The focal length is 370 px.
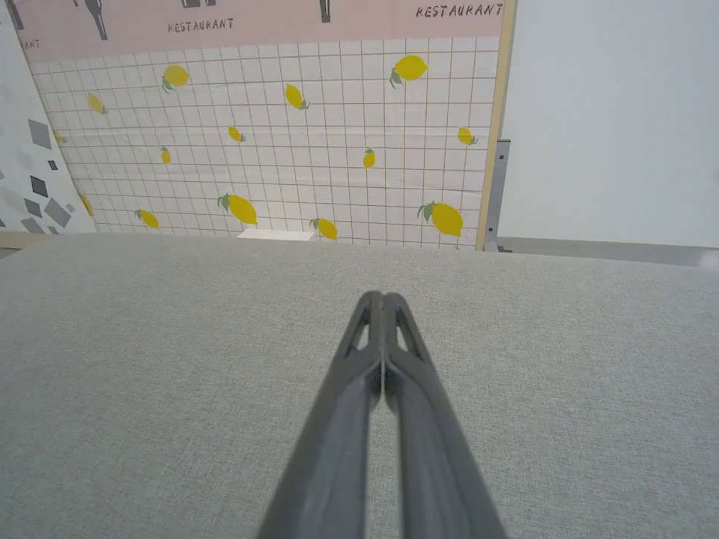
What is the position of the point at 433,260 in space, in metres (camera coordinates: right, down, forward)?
(0.091, -0.011, 0.452)

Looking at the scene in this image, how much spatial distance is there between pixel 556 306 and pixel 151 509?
0.361 meters

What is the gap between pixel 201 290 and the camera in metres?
0.408

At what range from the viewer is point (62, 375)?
1.012ft

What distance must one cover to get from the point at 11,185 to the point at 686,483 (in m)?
1.766

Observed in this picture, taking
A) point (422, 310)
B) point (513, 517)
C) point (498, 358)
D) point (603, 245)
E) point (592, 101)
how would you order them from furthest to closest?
point (603, 245)
point (592, 101)
point (422, 310)
point (498, 358)
point (513, 517)

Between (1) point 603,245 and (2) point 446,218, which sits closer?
(2) point 446,218

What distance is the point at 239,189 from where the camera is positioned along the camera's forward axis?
1066 millimetres

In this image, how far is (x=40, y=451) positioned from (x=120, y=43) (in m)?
1.041

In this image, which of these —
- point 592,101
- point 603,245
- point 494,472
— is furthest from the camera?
point 603,245

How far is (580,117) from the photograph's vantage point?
0.922 metres

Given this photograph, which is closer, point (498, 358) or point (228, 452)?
point (228, 452)

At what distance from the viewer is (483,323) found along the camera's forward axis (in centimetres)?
33.6

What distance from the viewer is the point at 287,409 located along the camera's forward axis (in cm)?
26.8

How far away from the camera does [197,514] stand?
0.704 ft

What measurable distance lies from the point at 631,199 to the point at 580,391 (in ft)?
3.228

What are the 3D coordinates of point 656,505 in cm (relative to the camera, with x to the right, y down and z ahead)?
(16.5, 13.2, 19.5)

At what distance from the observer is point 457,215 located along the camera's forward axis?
956 mm

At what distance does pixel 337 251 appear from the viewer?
48.0cm

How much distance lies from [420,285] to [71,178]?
1.286 metres

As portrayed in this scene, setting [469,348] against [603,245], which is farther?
[603,245]

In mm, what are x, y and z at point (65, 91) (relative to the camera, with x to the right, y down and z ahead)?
(-821, -497, 1023)

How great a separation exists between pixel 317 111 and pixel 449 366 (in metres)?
0.790
